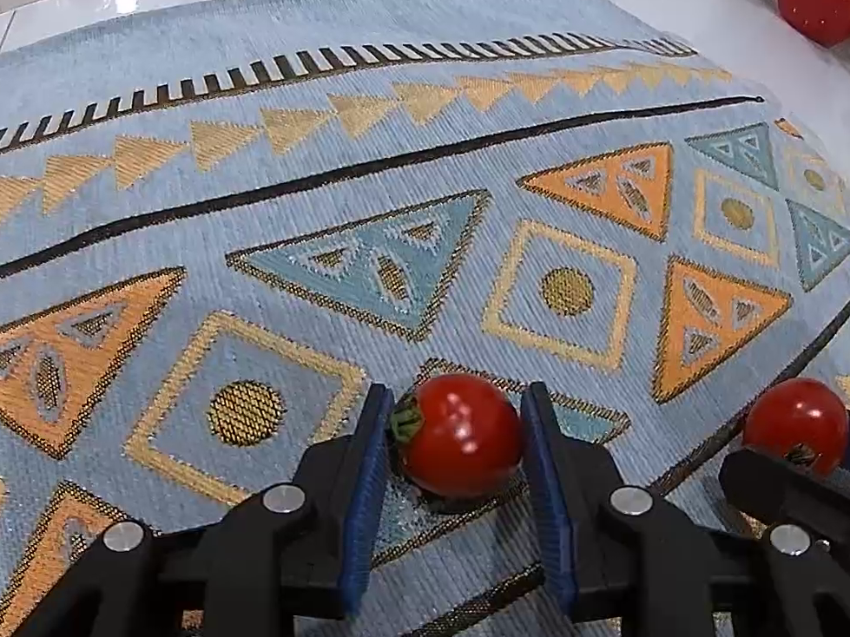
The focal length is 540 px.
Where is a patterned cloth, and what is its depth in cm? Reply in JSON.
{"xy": [56, 298], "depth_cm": 11.9}
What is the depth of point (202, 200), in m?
0.15
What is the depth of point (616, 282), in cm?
17.1
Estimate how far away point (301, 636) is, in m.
0.09
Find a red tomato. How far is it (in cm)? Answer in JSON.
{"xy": [456, 427], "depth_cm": 10.7}
